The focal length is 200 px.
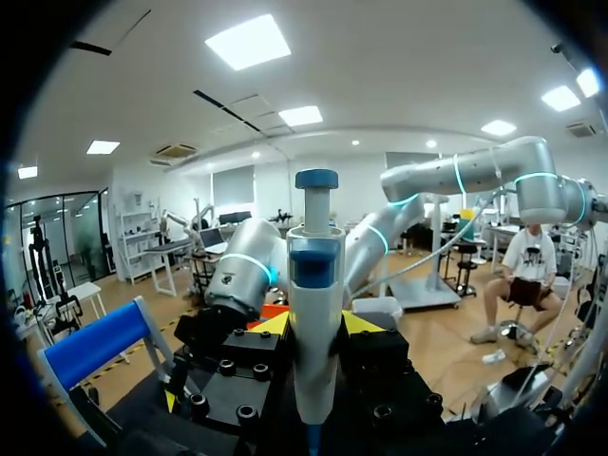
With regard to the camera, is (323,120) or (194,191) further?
(194,191)

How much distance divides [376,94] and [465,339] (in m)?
2.965

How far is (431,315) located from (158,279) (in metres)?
4.646

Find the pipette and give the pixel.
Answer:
[315,256]

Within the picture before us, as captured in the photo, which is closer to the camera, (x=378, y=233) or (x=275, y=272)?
(x=275, y=272)

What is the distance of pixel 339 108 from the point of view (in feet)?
8.476

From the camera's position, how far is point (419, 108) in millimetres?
2293

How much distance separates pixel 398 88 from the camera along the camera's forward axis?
1846mm

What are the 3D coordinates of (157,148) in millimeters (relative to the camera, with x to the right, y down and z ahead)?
(-2993, -1708, 2711)

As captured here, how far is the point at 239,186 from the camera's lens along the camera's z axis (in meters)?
5.668

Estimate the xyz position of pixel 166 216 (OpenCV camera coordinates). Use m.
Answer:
(-1.996, -0.295, 2.205)

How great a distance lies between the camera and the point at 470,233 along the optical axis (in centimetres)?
184.1

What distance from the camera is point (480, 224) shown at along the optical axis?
2.937 metres

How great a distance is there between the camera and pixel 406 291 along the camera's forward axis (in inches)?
87.63

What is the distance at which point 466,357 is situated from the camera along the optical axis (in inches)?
40.60

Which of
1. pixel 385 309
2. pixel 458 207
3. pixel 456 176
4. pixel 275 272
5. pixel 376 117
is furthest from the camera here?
pixel 458 207

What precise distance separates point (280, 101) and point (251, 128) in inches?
41.83

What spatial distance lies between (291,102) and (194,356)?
2.920 metres
